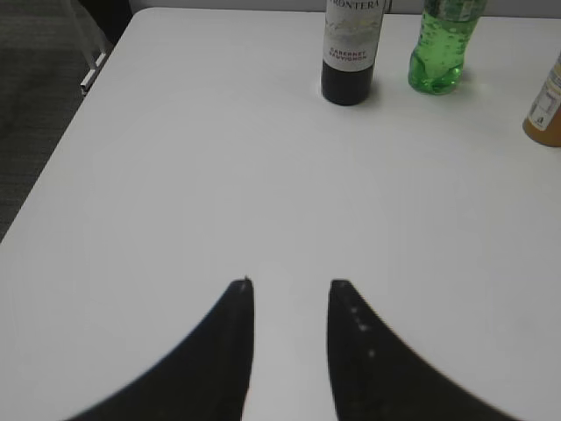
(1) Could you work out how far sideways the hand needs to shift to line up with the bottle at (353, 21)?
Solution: 7.2 centimeters right.
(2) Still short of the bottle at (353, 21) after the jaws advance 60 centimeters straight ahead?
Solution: No.
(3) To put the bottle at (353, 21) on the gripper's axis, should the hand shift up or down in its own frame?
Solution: Up.
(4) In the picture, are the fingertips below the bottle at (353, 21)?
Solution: Yes.
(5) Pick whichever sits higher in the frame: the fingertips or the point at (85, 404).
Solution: The fingertips.
